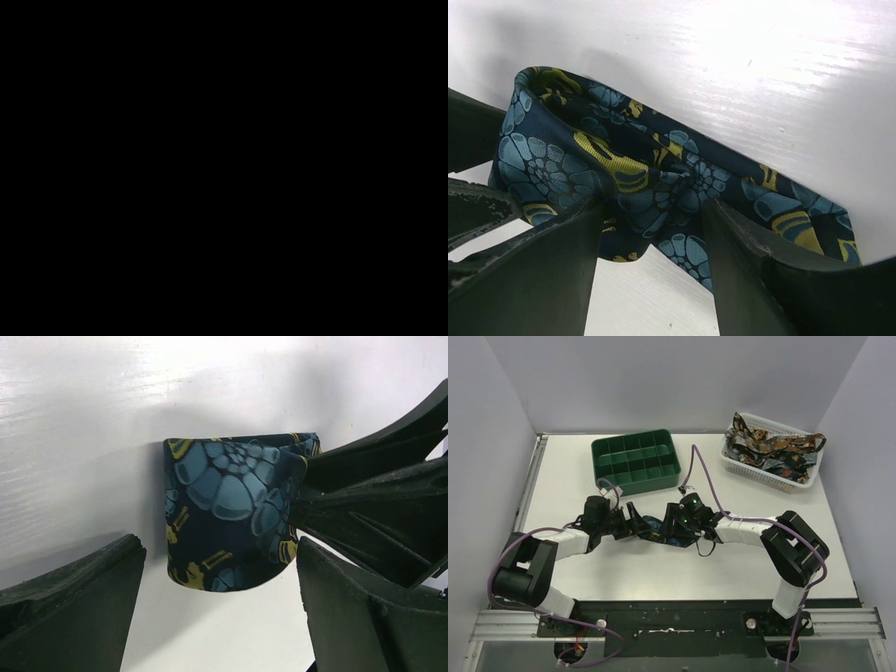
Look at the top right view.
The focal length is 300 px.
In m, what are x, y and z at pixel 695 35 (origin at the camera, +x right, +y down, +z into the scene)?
(0.012, -0.066, 0.152)

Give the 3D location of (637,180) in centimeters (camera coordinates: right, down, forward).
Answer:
(-1.5, 0.5, 13.4)

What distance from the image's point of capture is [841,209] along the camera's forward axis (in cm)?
13.4

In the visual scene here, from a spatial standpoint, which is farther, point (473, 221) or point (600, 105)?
point (600, 105)

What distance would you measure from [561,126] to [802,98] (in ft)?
0.352

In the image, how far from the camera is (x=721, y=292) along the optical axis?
0.371 ft

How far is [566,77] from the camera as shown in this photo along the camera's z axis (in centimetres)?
16.9

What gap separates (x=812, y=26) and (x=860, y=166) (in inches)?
2.44

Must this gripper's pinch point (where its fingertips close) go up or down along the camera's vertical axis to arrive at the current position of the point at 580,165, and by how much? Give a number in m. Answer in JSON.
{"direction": "up", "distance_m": 0.019}

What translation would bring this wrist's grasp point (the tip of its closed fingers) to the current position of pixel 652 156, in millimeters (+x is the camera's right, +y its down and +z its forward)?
(-1, -23, 14)

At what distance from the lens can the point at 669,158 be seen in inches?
6.35

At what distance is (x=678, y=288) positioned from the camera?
188 millimetres

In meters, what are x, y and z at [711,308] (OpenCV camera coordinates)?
(0.023, 0.083, 0.179)

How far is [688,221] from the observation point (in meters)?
0.164

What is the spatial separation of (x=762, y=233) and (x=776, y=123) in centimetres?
6.5

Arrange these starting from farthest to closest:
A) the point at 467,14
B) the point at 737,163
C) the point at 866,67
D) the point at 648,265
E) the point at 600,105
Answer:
the point at 467,14 > the point at 648,265 > the point at 600,105 > the point at 737,163 > the point at 866,67

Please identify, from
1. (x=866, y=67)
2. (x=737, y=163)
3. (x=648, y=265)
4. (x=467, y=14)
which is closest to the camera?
(x=866, y=67)

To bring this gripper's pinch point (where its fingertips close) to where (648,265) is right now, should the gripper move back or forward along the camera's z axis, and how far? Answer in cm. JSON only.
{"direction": "forward", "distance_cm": 4.7}

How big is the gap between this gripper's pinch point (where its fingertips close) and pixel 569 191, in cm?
4.0

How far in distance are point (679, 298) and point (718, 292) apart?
78 millimetres

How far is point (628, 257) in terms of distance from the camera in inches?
6.04

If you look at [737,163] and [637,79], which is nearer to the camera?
[737,163]

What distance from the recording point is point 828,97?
0.130 m

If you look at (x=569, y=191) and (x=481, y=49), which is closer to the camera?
(x=569, y=191)

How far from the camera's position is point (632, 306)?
0.209 m

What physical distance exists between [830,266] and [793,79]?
3.71 inches

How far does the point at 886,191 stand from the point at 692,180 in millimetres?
83
